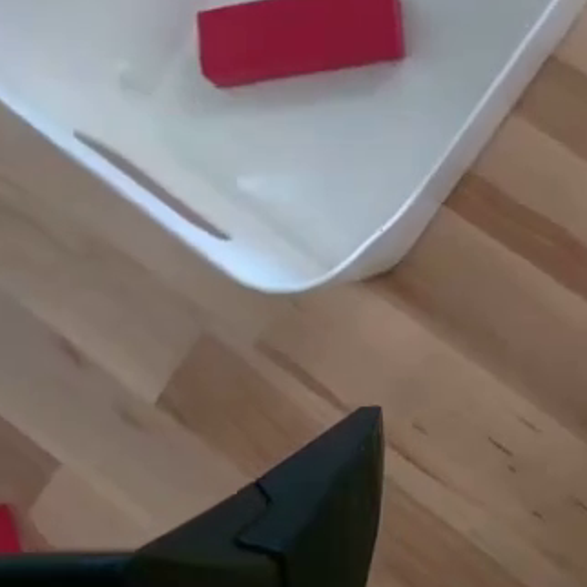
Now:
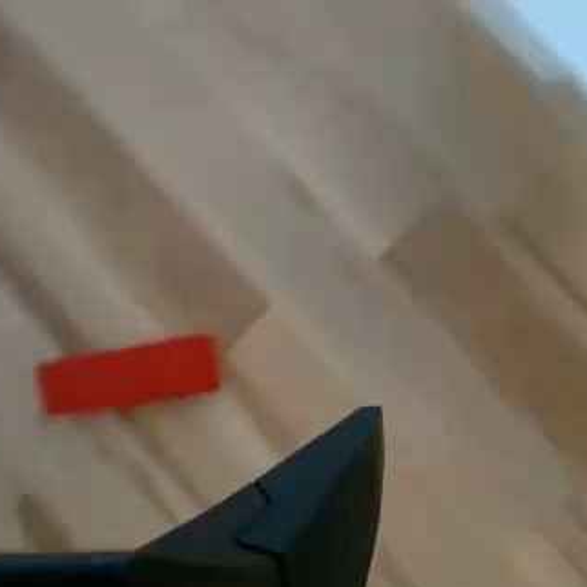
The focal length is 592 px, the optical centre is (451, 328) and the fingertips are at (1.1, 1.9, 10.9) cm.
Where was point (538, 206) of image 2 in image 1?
[288, 325]
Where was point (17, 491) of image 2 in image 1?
out of view
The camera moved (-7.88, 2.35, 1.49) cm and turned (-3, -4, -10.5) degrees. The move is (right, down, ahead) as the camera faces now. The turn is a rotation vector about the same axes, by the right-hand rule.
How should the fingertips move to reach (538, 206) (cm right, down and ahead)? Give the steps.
In image 1: (288, 325)
Lens distortion: small
With the camera's turn undone = (288, 325) rotated by (3, 4, 10.5) degrees = (337, 269)
Shift in x = 337 - 538 = -201 px
Pixels from centre = 337 - 451 = -114 px
Depth = (focal length · move right - pixels from centre · move ahead) / shift = (592 · (-7.88) - (-114) · 1.49) / (-201) = (-4664.96 - (-169.86)) / (-201) = -4495.1 / (-201) = 22.4 cm
Right of the camera = (x - centre x) · depth / focal length = (538 - 451) · 22.4 / 592 = 3.3 cm
Down from the camera = (y - centre y) · depth / focal length = (206 - 328) · 22.4 / 592 = -4.6 cm
Offset = (right, down, depth) - fingertips = (3.3, -4.6, 22.4) - (1.1, 1.9, 10.9) = (2.2, -6.5, 11.5) cm
Would closing now pinch that exact spot? no
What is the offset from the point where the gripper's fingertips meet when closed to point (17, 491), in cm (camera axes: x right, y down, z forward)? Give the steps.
In image 1: out of view, so can't triangulate
Depth ≈ 26.7 cm
Right of the camera ≈ -19.9 cm
Down from the camera ≈ 7.4 cm
Offset = (right, down, depth) - fingertips = (-19.9, 7.4, 26.7) - (1.1, 1.9, 10.9) = (-21.0, 5.5, 15.8) cm
Would closing now pinch that exact spot? no
